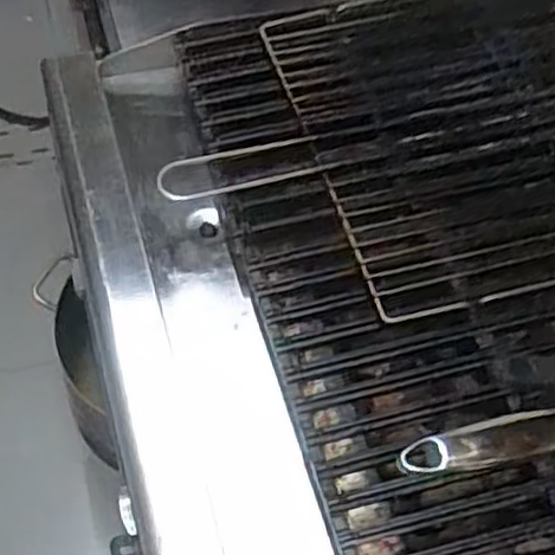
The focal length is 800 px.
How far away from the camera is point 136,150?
2.510 ft

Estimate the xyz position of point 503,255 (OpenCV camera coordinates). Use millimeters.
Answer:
(174, -16, 640)

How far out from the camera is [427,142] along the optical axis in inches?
27.91

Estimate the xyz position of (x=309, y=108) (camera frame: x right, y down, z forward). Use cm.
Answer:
(2.7, -14.7, 72.7)

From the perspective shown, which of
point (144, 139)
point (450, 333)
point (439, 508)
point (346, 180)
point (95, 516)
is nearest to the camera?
point (439, 508)

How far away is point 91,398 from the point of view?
1.035m

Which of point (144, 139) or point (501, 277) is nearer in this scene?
point (501, 277)

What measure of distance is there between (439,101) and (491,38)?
0.088 meters

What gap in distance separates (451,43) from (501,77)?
0.058 metres

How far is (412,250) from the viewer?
64.2 cm

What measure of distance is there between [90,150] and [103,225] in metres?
0.081

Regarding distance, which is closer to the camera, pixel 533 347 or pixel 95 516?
pixel 533 347

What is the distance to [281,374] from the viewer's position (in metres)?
0.604

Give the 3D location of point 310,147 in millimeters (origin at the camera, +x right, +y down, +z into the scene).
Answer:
(27, -109, 697)

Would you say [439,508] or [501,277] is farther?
[501,277]

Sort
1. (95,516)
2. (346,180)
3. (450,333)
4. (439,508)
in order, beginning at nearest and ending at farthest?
(439,508), (450,333), (346,180), (95,516)

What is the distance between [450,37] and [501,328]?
0.301 m

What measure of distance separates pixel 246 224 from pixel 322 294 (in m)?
0.087

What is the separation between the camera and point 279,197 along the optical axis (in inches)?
26.50

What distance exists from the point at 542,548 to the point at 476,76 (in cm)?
41.6

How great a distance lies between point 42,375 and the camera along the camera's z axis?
4.725 ft

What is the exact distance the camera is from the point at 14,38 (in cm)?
125.6

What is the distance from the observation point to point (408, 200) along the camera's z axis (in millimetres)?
666
